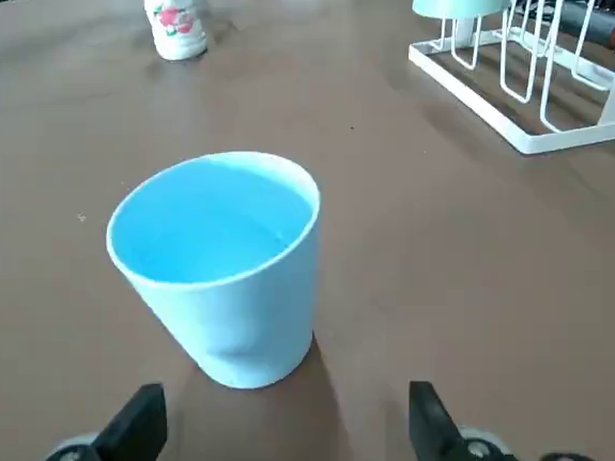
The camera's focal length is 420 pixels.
Operator: Compute the depth of pixel (415, 294) in camera coordinates. Reply in plain English.
Robot: Looks like 21.5 cm.
Operator: Where along the depth axis is pixel (292, 343), counting from the camera? Reply in plain English.
Robot: 17.3 cm or so.
Operator: Could you work out the distance between pixel (290, 388) and pixel (516, 36)? Reply in plain English.
Robot: Looks like 47.3 cm.
Operator: Out of pixel (281, 300) and pixel (290, 388), which is closer in? Reply in plain English.
Robot: Closer: pixel (281, 300)
Operator: Which is closest to the camera between pixel (235, 96) and pixel (580, 365)? Reply in plain English.
Robot: Should be pixel (580, 365).
Operator: Camera-to-pixel (516, 36) range? Reply in plain English.
Robot: The depth is 46.6 cm.
